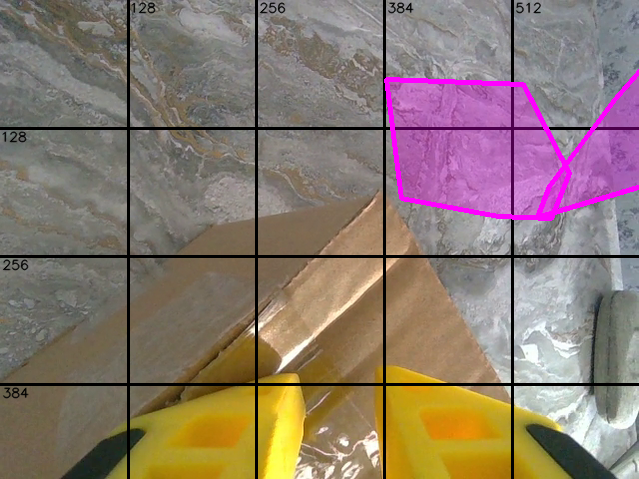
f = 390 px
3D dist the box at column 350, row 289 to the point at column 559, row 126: 18.2 inches.
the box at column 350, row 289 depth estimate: 3.9 inches.
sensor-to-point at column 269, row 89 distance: 10.2 inches.
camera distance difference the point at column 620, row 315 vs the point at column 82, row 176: 10.3 inches.
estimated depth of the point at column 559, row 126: 17.7 inches.
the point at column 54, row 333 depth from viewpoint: 7.7 inches.
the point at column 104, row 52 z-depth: 8.2 inches.
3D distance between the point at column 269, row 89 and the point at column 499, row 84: 10.1 inches.
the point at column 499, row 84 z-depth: 15.4 inches.
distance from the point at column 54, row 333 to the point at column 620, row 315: 22.1 inches.
